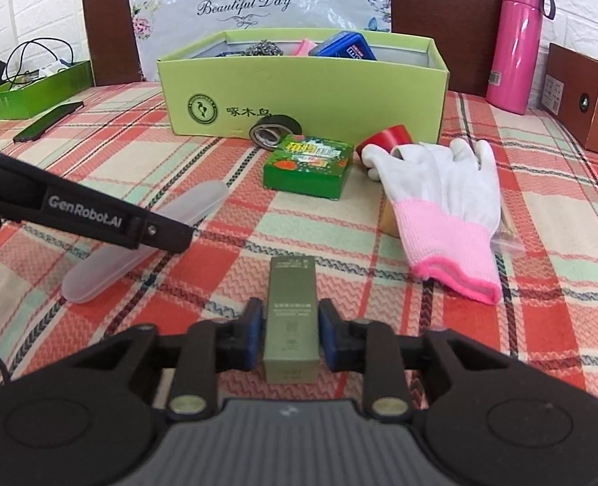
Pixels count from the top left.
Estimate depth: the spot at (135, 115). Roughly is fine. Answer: 17 inches
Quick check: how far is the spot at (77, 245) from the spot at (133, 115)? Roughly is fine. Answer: 11 inches
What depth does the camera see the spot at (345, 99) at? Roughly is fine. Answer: 11 inches
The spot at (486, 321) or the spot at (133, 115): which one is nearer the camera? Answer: The spot at (486, 321)
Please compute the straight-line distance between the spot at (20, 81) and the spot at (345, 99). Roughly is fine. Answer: 36 inches
